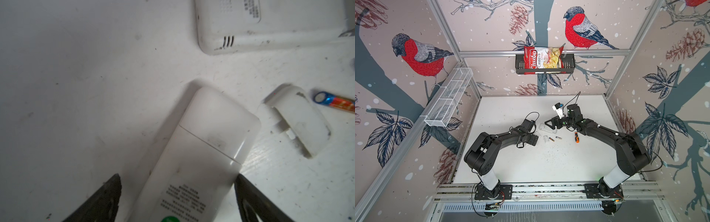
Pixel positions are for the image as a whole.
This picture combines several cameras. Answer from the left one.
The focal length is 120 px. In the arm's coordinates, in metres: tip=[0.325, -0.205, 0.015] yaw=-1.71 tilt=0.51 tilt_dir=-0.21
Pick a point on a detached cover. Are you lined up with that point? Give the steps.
Detached cover: at (299, 118)
Where the gripper would land: (175, 180)
Offset right in the image ~ 0.094 m
Offset up in the image ~ 0.043 m
Image right, in the arm's axes = (cos(yaw), sin(yaw)) = (cos(-1.71), sin(-1.71)) = (-0.139, -0.990)
Image up, in the arm's axes = (-sin(yaw), cos(yaw)) = (0.990, -0.139)
Move = offset right * image right + offset up * image up = 0.094 * (-0.139, -0.990) + 0.043 * (0.990, -0.139) = (0.030, -0.099) m
Goal = tip + move = (0.325, -0.205) + (0.030, -0.099) = (0.355, -0.304) m
Length of the move = sqrt(0.030**2 + (-0.099)**2) = 0.103 m
Lined up (within 0.02 m)? 0.103 >= 0.02, so no
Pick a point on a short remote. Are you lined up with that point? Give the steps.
Short remote: at (211, 134)
Where the gripper would land: (175, 180)
Offset right in the image ~ 0.025 m
Offset up in the image ~ 0.034 m
Image right, in the arm's axes = (cos(yaw), sin(yaw)) = (cos(-1.71), sin(-1.71)) = (-0.139, -0.990)
Image up, in the arm's axes = (-sin(yaw), cos(yaw)) = (0.990, -0.139)
Move = offset right * image right + offset up * image up = 0.025 * (-0.139, -0.990) + 0.034 * (0.990, -0.139) = (0.030, -0.029) m
Goal = tip + move = (0.325, -0.205) + (0.030, -0.029) = (0.355, -0.234) m
Length of the move = sqrt(0.030**2 + (-0.029)**2) = 0.042 m
Lined up (within 0.02 m)? 0.042 >= 0.02, so no
